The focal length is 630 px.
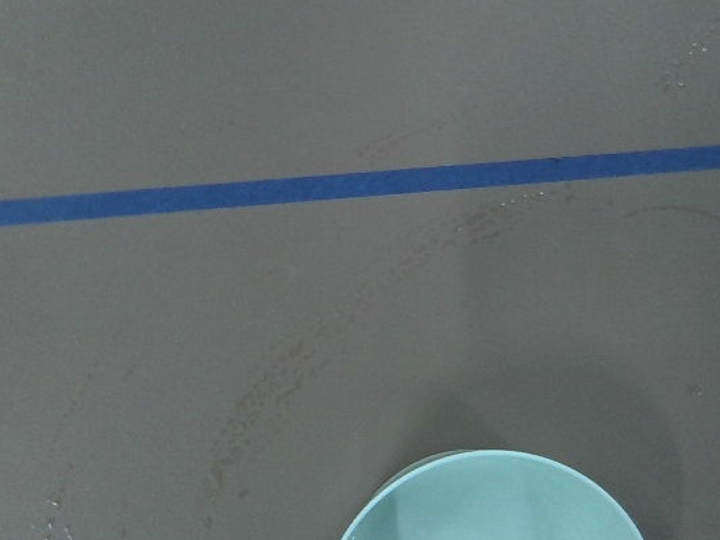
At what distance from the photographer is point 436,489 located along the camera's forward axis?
0.253m

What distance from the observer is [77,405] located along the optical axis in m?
0.253

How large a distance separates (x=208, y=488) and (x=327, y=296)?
9.1 cm

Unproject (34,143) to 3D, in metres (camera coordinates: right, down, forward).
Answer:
(-0.131, -0.051, 0.256)

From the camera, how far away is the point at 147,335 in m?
0.255

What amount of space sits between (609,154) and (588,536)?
0.516 feet

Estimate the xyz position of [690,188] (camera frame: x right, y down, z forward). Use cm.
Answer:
(14.2, -3.5, 26.6)

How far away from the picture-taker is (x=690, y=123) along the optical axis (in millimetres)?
267

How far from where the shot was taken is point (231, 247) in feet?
0.846

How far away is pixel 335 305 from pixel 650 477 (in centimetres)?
15.2

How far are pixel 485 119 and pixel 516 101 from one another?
0.61 inches

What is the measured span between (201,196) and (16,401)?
11.0 centimetres

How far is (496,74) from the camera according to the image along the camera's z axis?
0.868 ft

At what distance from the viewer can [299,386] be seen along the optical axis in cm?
25.7

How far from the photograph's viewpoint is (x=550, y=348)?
261 mm

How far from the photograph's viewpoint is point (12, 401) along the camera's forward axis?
252 mm

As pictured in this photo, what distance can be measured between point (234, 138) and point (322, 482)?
0.146 meters

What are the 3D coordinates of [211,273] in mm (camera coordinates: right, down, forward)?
(-60, 1, 257)
